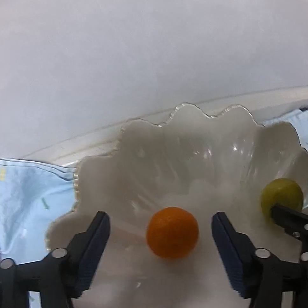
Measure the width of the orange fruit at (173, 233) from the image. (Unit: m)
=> I'd put it at 0.044 metres.
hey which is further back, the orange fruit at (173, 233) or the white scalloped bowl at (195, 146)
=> Farther: the white scalloped bowl
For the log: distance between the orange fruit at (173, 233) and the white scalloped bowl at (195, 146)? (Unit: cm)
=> That's roughly 9.9 centimetres.
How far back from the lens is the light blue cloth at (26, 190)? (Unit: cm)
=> The light blue cloth at (26, 190) sits about 16.9 centimetres away.
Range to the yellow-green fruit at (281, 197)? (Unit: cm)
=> Depth: 15.8 centimetres.
